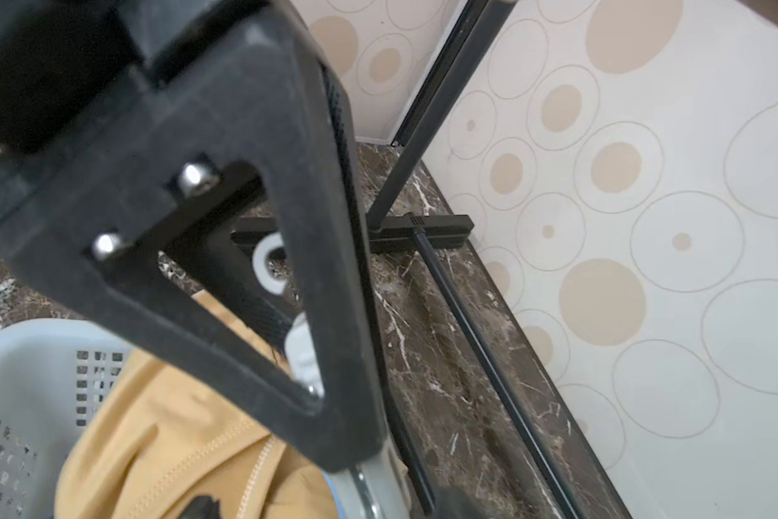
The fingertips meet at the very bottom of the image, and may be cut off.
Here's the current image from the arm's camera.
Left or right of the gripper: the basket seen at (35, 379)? Left.
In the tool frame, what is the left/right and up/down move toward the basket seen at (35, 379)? 7.4 inches left, 3.6 inches down.
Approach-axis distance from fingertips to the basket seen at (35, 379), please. 5.9 inches.
